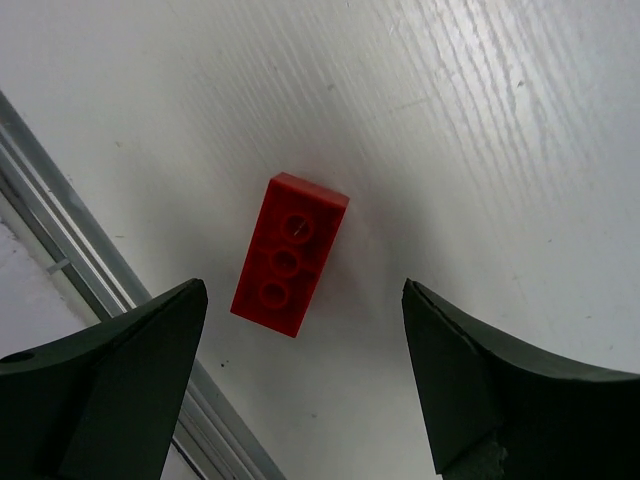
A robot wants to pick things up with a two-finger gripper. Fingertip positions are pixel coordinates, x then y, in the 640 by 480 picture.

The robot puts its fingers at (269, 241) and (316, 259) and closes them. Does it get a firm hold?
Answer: No

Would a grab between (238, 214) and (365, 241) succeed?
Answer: Yes

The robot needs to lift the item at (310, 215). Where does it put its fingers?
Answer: [[236, 228], [349, 272]]

